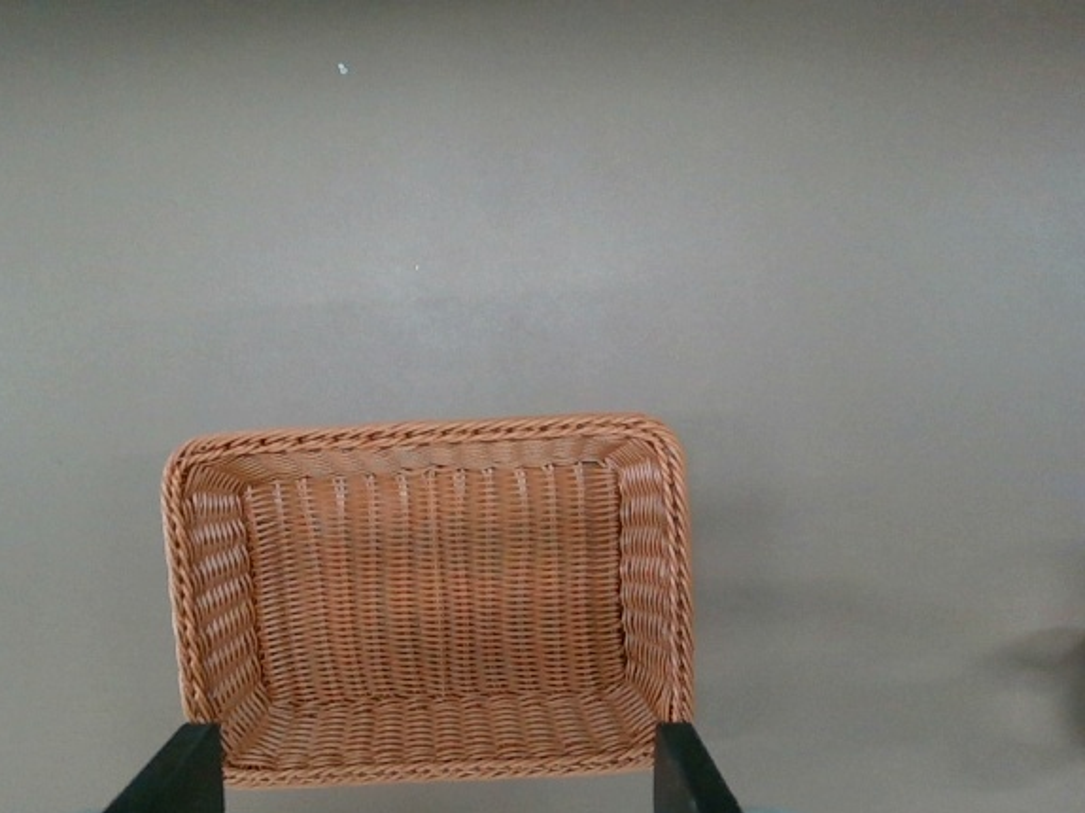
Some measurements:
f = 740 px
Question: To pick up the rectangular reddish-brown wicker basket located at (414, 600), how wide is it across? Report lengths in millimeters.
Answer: It's about 239 millimeters across.

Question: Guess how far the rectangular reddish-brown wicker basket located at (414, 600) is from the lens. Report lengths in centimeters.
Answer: 54 centimeters or so.

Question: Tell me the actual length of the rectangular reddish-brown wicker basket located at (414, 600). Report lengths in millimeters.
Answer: Best guess, 340 millimeters.

